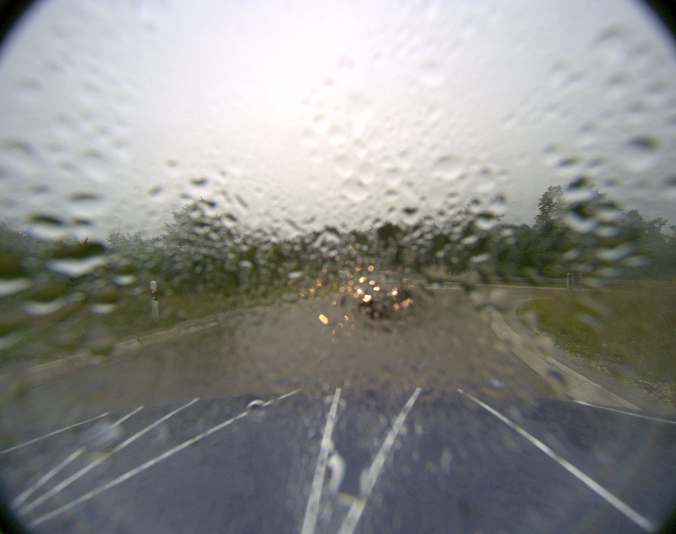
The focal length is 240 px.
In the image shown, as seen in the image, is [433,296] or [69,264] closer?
[69,264]

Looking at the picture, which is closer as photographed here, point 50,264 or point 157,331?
point 157,331

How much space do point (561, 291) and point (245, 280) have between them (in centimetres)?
1824

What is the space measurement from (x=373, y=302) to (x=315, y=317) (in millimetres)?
2183

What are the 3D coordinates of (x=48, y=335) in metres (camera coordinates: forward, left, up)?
(5.14, 6.31, -1.43)

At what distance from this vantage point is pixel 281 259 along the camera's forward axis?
77.1 feet

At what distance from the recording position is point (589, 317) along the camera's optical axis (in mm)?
5876

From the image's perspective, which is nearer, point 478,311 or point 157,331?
point 157,331

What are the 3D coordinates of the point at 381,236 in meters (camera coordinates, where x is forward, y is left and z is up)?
(53.51, -9.58, 7.52)

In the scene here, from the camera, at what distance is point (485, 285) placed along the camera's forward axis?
82.0 feet

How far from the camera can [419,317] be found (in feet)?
26.4

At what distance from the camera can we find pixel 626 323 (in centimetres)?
549

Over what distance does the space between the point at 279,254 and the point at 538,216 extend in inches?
1307

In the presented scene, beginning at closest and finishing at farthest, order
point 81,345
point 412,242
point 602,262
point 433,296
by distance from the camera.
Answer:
point 81,345, point 433,296, point 602,262, point 412,242

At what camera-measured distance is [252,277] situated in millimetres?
18756

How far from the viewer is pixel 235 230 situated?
13.6 meters

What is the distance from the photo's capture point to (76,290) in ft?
28.2

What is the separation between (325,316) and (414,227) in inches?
1792

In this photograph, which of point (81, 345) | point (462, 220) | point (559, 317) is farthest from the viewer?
point (462, 220)

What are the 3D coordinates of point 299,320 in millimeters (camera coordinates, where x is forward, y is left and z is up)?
(7613, 1290, -1618)

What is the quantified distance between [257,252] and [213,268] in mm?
67629

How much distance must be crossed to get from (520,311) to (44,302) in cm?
1568

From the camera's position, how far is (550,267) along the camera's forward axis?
2685 centimetres
